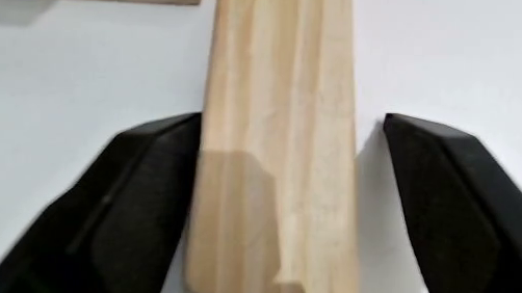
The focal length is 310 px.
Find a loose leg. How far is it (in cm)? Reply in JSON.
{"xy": [279, 56], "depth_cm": 8.2}
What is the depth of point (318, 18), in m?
0.084
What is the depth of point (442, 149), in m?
0.069
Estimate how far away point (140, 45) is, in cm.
10.2
